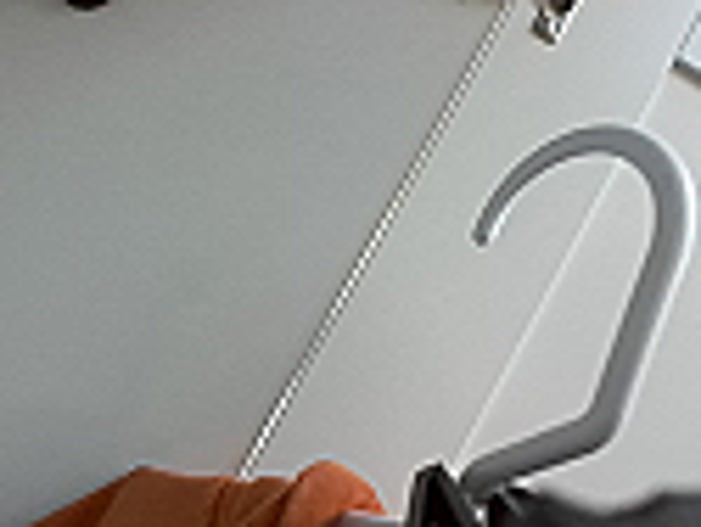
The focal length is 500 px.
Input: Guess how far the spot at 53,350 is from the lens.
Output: 13.9 in
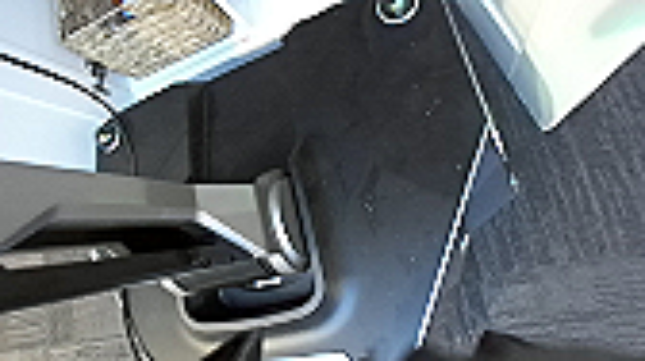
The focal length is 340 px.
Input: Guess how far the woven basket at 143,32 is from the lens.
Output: 27.3 in
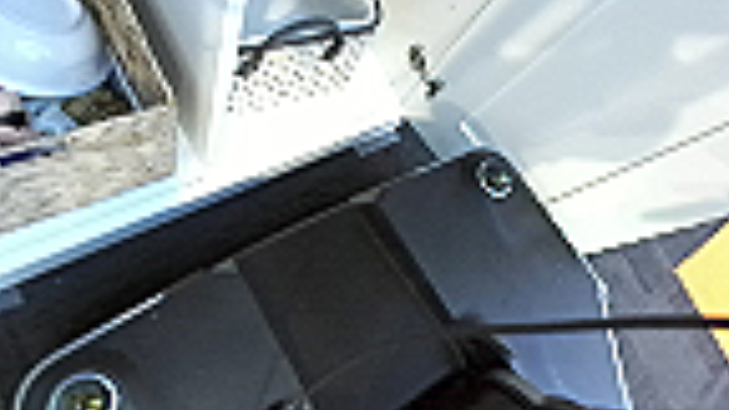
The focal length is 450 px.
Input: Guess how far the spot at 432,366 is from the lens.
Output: 20.5 in
